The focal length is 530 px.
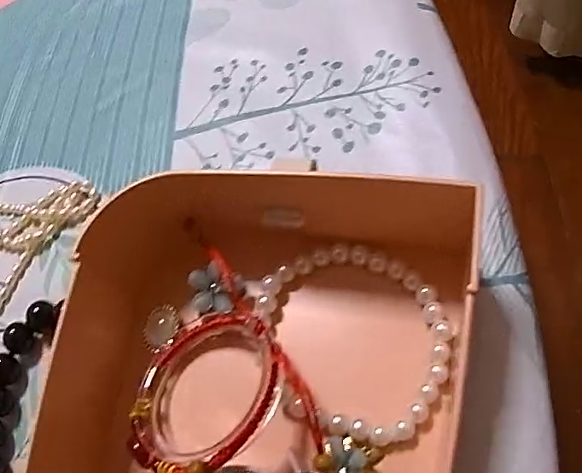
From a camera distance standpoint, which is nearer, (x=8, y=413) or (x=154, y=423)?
(x=154, y=423)

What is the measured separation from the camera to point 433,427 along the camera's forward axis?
16.1 cm

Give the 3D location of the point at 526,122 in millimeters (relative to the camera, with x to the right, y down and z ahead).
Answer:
(481, -255, 990)

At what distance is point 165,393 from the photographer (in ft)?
0.610

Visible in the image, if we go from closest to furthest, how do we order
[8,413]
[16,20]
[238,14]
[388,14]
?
[8,413], [388,14], [238,14], [16,20]

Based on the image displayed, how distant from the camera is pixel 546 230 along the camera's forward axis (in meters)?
0.874

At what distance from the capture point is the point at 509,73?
1.056 metres

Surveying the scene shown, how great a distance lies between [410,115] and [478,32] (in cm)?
108.7

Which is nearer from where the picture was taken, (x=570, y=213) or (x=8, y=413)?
(x=8, y=413)

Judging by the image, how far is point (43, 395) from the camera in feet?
0.490

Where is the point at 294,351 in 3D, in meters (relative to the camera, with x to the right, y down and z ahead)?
(0.001, 0.041, 0.184)

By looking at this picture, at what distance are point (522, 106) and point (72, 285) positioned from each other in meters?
1.058

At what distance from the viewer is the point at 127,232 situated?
18.5 centimetres

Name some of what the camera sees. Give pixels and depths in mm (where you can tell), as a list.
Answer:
- round pendant (162,324): 196 mm
- red string bracelet (212,392)
- blue flower charm (346,461): 149 mm
- white pearl bracelet (396,355)

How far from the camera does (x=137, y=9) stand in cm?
32.2

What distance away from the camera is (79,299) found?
6.60 inches

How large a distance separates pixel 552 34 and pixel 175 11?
92.6cm

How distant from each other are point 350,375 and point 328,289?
3.4cm
